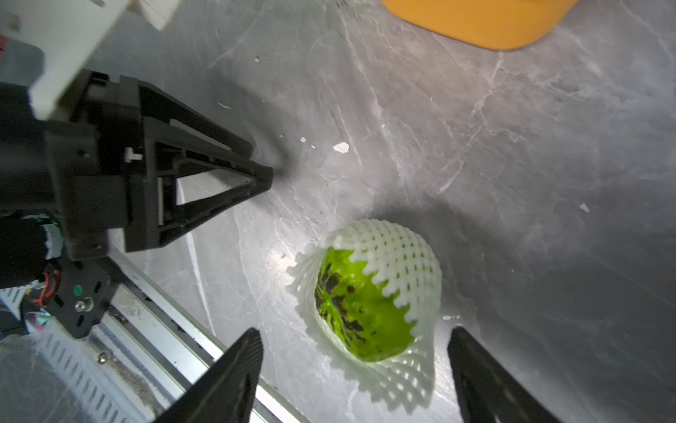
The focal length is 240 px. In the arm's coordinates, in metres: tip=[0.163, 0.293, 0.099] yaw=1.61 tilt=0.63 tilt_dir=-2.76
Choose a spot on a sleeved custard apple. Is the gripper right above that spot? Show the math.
Sleeved custard apple: pixel (362, 311)
Going straight down, the gripper lands at: (359, 324)
Offset right in the picture ~ 0.002 m
Offset up in the picture ~ 0.006 m
Picture right, in the arm's axes = (cos(yaw), sin(yaw)) = (cos(1.61), sin(1.61)) = (-0.039, 0.999)
Picture up, in the arm's axes = (-sin(yaw), cos(yaw)) = (-0.999, -0.039)
Move = offset right * picture right + offset up * picture up = 0.002 * (-0.039, 0.999) + 0.006 * (-0.999, -0.039) = (-0.006, 0.002) m
Target = tip + move = (0.163, 0.293) + (-0.006, 0.002) = (0.157, 0.295) m
Length of the move = sqrt((-0.006)**2 + 0.002**2) = 0.006 m
Lined up (within 0.02 m)? 0.006 < 0.02, so yes
